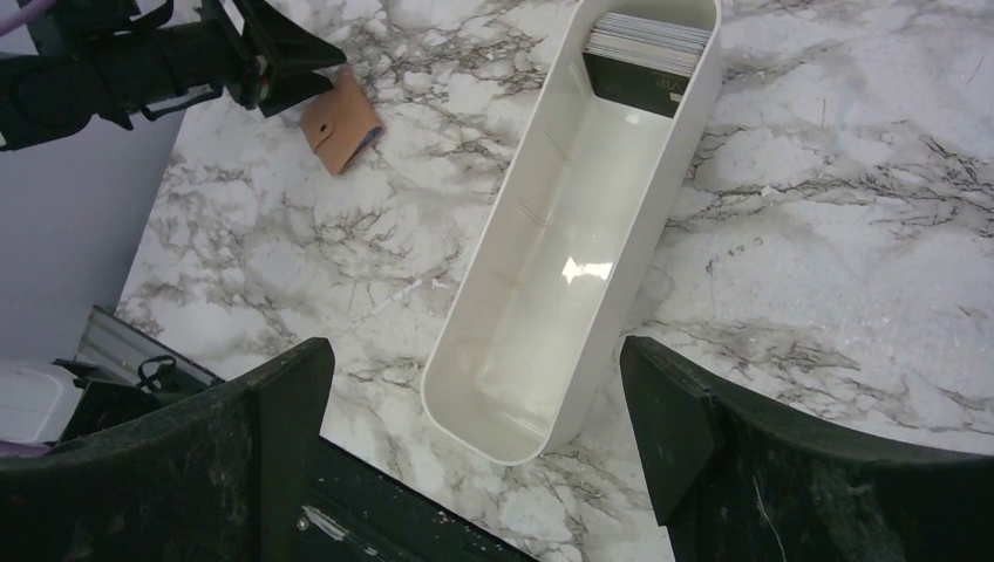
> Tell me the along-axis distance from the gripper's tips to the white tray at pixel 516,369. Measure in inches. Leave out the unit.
5.2
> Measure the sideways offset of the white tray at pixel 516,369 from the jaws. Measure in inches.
0.8 to the right
